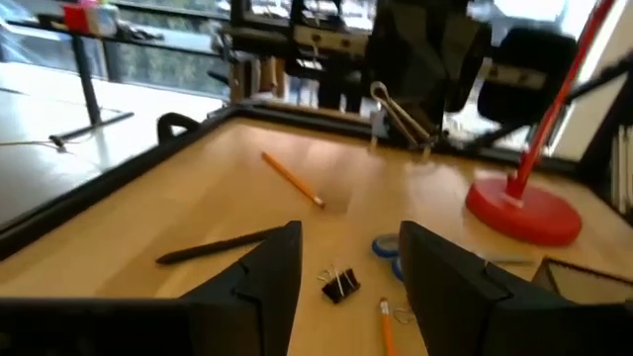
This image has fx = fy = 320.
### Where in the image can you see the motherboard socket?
not in this picture

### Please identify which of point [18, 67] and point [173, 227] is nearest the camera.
point [173, 227]

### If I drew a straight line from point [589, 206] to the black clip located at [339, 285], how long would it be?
50.2cm

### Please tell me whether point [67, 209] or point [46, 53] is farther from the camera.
point [46, 53]

